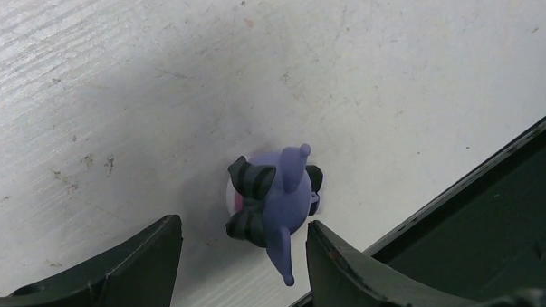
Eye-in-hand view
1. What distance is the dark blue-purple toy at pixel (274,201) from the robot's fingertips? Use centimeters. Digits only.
2.7
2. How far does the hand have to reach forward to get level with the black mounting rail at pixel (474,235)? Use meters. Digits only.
0.040
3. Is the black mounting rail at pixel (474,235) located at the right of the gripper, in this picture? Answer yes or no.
yes
